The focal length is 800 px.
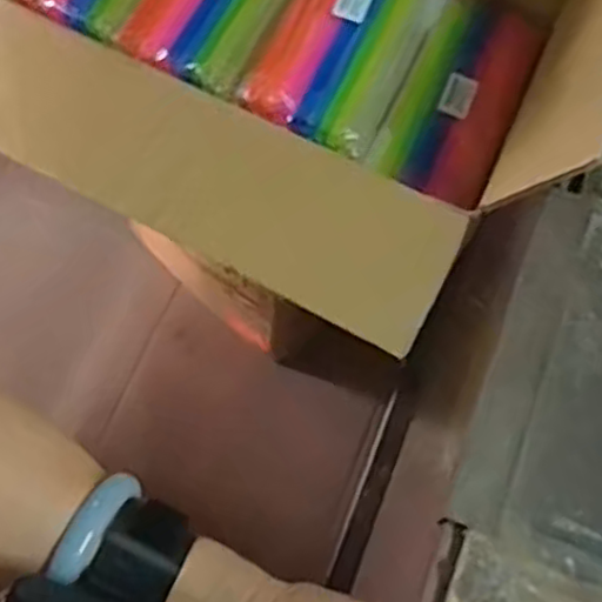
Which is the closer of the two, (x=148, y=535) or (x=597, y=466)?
(x=148, y=535)

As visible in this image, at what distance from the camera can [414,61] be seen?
0.838 m

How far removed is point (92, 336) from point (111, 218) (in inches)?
8.45

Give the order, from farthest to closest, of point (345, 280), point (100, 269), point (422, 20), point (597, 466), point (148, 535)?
point (100, 269) → point (422, 20) → point (345, 280) → point (597, 466) → point (148, 535)

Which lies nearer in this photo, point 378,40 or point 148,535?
point 148,535

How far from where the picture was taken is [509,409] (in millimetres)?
606

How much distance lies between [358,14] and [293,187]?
19.0cm

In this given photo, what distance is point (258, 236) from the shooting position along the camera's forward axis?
723 mm

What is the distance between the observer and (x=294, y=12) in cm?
78.8

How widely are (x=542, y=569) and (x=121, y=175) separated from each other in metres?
0.477

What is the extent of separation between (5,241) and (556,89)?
1.007 meters

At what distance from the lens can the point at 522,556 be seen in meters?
0.570

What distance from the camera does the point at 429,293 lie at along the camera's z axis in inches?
27.96

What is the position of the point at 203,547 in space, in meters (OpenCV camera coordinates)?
(-0.044, 0.109, 0.352)

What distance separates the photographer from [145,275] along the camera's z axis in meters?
1.376

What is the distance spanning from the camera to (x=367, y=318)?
0.710 metres

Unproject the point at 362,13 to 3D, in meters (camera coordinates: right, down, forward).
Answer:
(0.059, -0.281, 0.783)

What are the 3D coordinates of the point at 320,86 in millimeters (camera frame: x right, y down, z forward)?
(17, -206, 768)

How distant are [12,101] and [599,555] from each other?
0.626 m

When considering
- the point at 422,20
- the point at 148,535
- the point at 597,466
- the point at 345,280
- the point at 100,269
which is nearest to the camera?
the point at 148,535

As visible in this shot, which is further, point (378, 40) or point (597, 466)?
point (378, 40)

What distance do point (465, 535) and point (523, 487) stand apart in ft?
0.179

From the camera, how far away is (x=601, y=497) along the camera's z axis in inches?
23.25
